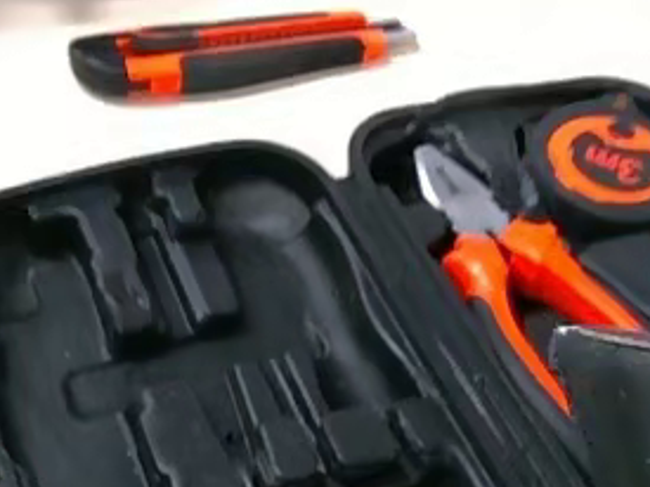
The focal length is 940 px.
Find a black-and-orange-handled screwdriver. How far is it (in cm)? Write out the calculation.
Pixel: (161, 62)
Edges: (73, 71), (414, 40)
Span in the image = sqrt((414 - 73)^2 + (71 - 40)^2) = 342 px
Physical span: about 15.5 cm
Distance from the camera = focal length * physical span / span in the image = 940 * 15.5 / 342 = 42.6 cm
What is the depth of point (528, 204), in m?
0.330
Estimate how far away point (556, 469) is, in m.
0.252
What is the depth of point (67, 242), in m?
0.323
